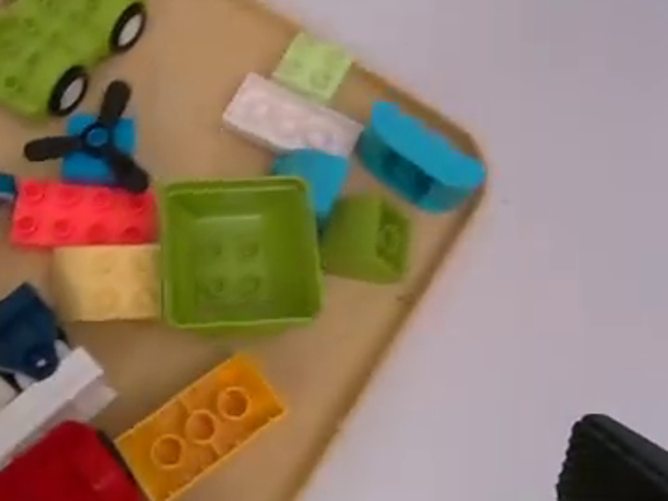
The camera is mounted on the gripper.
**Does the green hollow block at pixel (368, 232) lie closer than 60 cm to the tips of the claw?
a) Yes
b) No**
a

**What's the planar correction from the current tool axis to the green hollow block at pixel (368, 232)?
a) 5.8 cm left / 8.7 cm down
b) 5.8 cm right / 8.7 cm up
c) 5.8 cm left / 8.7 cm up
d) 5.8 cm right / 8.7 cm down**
d

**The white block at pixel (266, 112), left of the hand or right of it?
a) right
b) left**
a

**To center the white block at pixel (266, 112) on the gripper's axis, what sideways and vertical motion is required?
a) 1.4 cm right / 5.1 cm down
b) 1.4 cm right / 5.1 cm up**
a

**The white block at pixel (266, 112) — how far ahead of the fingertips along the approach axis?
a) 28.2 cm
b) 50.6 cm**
a

